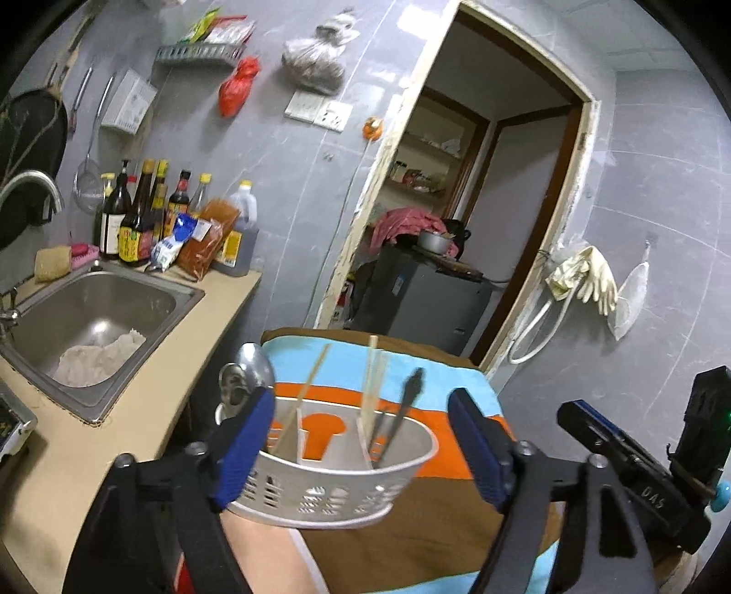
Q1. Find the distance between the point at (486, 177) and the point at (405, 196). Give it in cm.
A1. 64.1 centimeters

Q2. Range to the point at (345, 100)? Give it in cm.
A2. 60.0 centimeters

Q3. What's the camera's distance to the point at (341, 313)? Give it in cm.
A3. 187.8 centimeters

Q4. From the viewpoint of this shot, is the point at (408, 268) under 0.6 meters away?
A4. No

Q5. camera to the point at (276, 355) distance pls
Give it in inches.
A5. 18.4 inches

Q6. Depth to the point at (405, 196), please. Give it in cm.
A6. 199.8 centimeters

